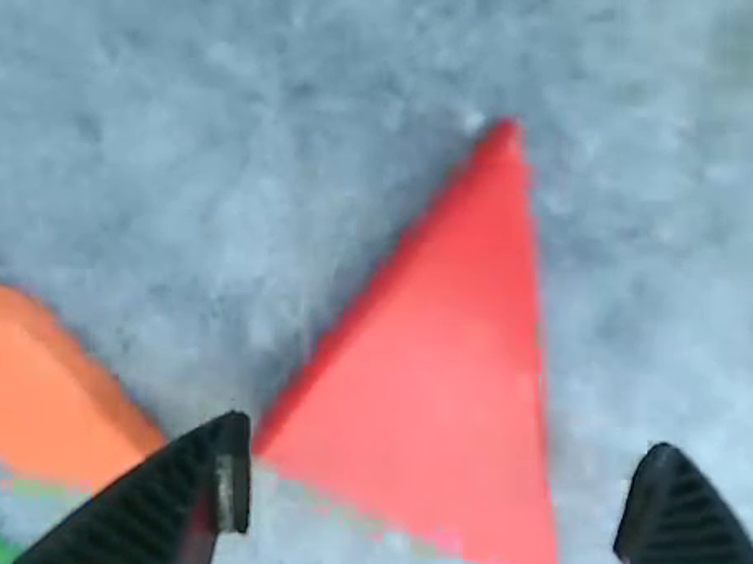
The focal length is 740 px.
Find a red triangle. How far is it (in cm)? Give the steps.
Pixel: (412, 419)
Opposite edges: (299, 376), (541, 358)
Apparent size = sqrt((541 - 299)^2 + (376 - 358)^2) = 243 px
Actual size ≈ 3.8 cm
Distance from the camera = focal length * actual size / apparent size = 740 * 3.8 / 243 = 11.6 cm
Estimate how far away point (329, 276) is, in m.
0.12
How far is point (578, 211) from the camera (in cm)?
10.5
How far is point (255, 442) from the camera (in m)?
0.13
